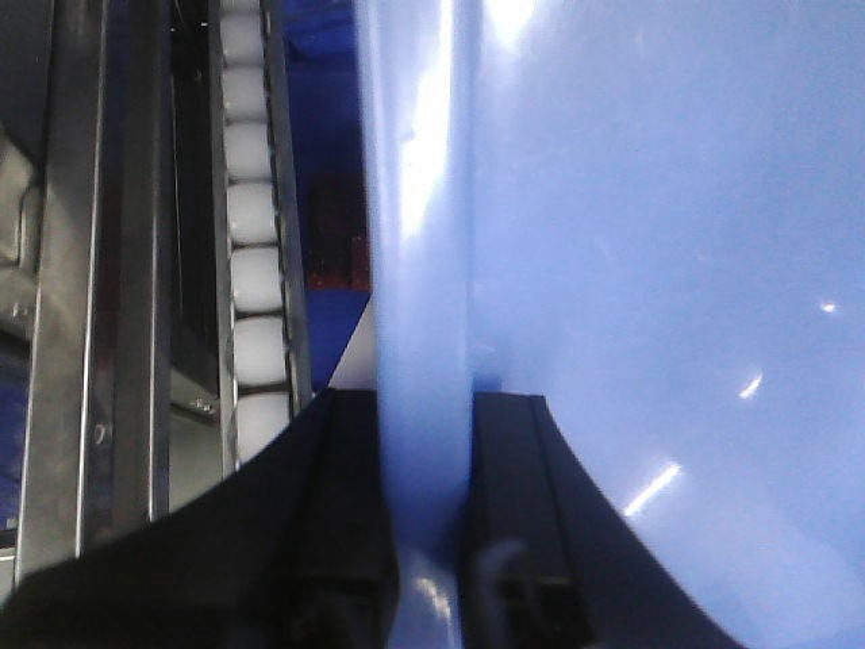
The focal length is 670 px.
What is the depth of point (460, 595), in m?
0.092
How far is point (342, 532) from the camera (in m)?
0.079
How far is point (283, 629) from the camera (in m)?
0.066
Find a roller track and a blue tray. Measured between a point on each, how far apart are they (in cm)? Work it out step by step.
Roller track: pixel (258, 271), depth ≈ 32.8 cm
Blue tray: pixel (650, 271), depth ≈ 15.9 cm
Offset across the image ≈ 13.2 cm
Depth offset = 32.8 - 15.9 = 16.9 cm
Total distance = √(offset across the image² + depth offset²) = √(13.2² + 16.9²) = 21.4 cm
